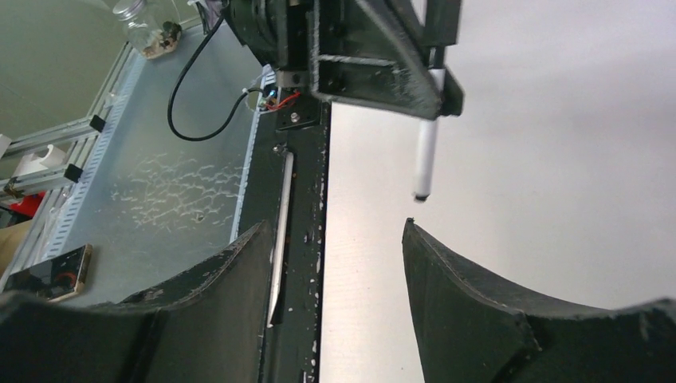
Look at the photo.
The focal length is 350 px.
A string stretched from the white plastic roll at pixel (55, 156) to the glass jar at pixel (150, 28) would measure 0.333 metres.
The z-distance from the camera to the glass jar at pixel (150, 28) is 0.737 metres.
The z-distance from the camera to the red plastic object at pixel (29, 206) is 0.683 metres.
